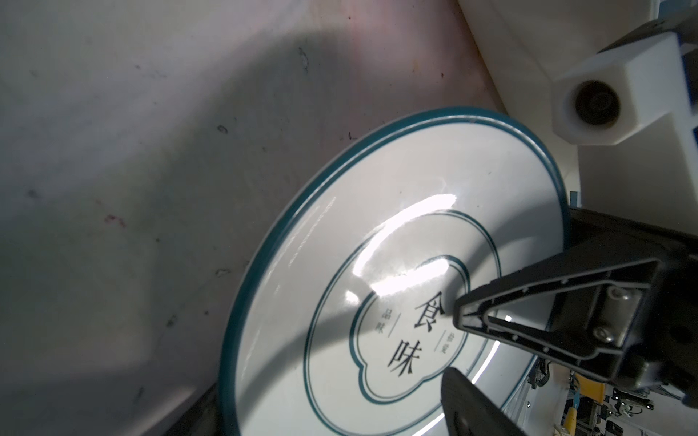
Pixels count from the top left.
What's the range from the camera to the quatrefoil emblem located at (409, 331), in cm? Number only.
12.7
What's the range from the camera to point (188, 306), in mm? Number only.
84
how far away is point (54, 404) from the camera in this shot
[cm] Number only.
6.6
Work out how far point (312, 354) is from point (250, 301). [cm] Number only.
4.0
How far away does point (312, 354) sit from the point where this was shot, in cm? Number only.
9.6
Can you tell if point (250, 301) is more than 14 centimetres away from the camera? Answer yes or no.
No
